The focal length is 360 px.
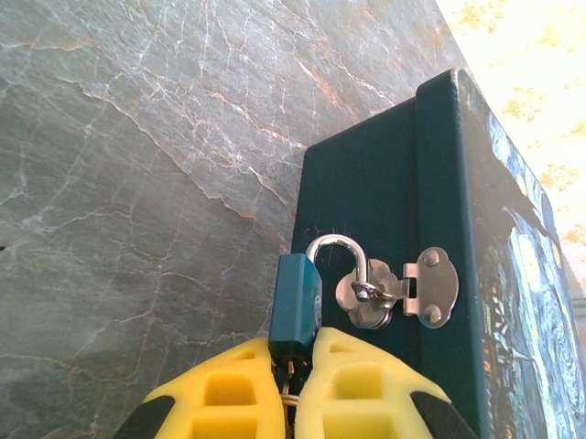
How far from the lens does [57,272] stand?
0.093m

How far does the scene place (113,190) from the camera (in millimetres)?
108

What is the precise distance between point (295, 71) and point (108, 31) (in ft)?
0.311

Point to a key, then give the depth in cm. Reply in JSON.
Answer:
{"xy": [290, 366], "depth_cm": 8.7}

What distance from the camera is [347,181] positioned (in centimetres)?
14.7

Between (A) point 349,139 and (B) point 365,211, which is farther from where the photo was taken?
(A) point 349,139

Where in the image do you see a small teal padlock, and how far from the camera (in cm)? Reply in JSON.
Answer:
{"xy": [294, 301], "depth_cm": 8.9}

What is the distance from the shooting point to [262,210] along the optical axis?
0.149 m

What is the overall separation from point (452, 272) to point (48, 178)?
0.112 meters

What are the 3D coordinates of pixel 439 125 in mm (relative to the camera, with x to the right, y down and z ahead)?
(52, -32, 123)

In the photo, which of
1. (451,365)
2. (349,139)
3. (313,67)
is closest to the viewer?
(451,365)

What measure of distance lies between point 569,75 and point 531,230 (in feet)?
1.384

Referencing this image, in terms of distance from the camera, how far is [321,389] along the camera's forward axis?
0.208ft

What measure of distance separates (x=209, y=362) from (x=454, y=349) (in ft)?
0.195

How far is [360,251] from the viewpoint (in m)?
0.118

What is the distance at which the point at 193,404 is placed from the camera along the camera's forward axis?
2.44 inches

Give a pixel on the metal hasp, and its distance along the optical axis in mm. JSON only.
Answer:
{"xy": [431, 289], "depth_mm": 99}

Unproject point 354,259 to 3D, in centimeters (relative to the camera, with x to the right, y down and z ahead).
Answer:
(2.3, 1.4, 12.5)

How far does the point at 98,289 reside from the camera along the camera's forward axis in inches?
3.89

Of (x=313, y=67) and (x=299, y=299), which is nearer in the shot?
(x=299, y=299)
